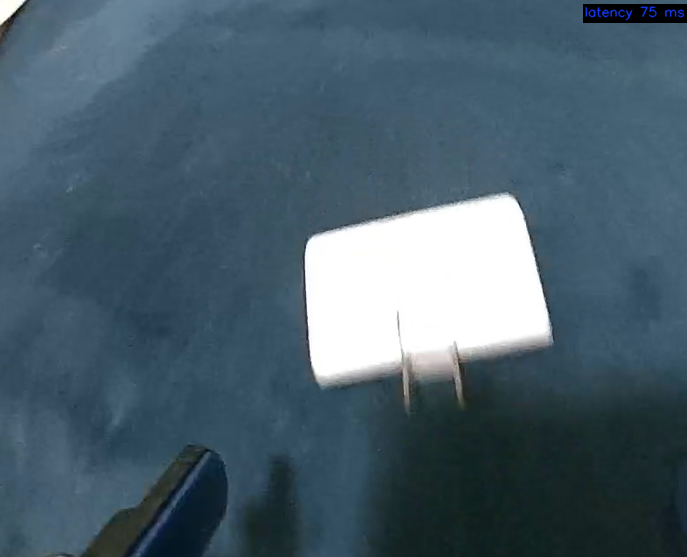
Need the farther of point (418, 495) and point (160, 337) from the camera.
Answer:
Point (160, 337).
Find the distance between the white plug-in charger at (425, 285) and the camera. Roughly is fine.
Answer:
6 inches.
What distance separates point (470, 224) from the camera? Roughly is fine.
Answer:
6 inches.
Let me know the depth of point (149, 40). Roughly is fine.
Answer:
11 inches.
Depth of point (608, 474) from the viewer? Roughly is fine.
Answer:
5 inches.
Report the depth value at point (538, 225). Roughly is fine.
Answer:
6 inches.
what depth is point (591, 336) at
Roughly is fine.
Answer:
5 inches.
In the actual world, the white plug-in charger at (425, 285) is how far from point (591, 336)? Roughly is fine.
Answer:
2 inches.
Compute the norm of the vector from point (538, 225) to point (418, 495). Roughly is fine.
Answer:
3 inches.
